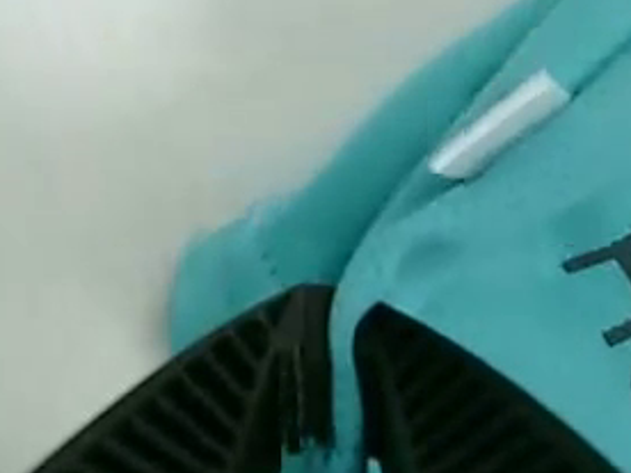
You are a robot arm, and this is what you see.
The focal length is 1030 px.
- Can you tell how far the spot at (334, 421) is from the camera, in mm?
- 126 mm
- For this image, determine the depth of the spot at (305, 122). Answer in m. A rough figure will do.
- 0.17 m
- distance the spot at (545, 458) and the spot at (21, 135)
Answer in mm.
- 112 mm
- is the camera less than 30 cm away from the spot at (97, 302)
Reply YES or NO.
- YES
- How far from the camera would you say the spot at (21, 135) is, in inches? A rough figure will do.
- 7 in
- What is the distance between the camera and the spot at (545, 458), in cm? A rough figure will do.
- 10 cm
